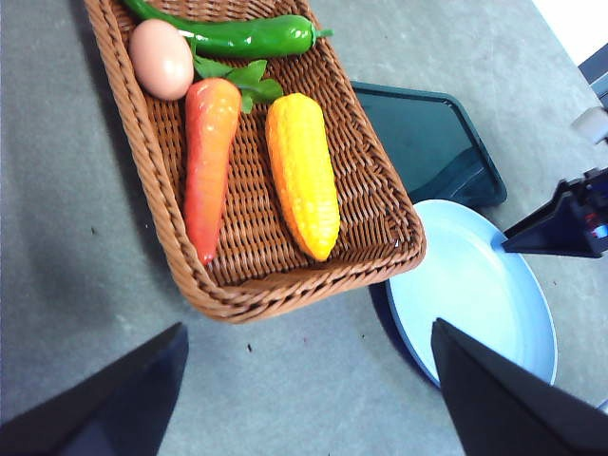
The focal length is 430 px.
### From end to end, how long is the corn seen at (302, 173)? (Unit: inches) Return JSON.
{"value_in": 5.2}

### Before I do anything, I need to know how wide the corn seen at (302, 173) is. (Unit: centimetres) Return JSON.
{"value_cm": 4.5}

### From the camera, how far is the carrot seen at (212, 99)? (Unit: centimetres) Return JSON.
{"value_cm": 30.5}

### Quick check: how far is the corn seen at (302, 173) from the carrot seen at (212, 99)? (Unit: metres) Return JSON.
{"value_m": 0.082}

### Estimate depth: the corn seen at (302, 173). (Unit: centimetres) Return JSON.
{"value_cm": 31.4}

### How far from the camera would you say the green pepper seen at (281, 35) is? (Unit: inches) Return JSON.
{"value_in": 14.5}

